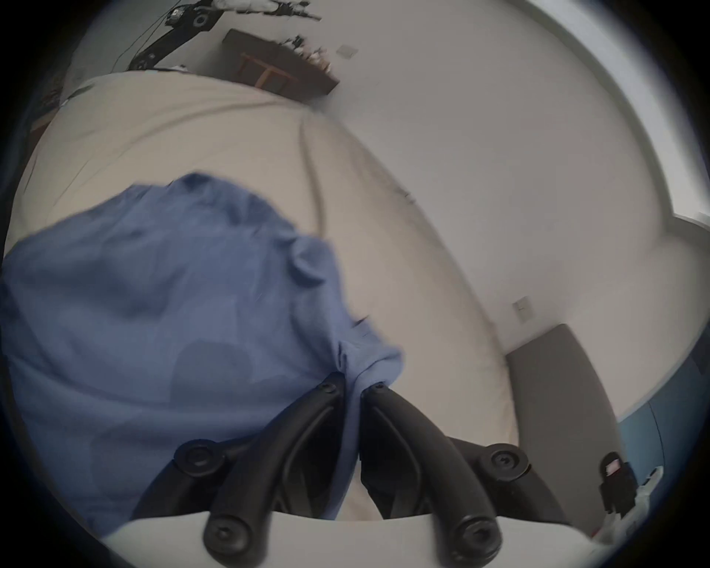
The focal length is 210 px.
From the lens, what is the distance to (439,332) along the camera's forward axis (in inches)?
21.46

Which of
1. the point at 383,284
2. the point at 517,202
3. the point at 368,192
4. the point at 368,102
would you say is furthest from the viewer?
the point at 368,102

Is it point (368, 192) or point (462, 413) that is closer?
point (462, 413)

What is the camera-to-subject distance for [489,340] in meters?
1.075

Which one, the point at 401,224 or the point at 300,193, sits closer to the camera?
the point at 300,193

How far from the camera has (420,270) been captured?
2.192ft

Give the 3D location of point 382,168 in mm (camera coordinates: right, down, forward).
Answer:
(169, -730, 1188)

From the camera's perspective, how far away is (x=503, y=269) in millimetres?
1074

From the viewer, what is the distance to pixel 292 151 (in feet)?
1.497

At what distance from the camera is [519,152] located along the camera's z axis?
31.18 inches

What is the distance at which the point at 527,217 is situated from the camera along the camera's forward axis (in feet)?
2.973

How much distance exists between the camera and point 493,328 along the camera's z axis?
1210 millimetres

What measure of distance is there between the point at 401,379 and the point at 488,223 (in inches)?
44.23

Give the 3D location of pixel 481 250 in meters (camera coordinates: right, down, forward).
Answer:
(0.757, -0.206, 1.106)

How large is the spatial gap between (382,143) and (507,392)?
1663 mm

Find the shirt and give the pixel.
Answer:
(191,307)

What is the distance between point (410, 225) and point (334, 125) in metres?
0.847

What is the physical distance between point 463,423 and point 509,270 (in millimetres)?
1035
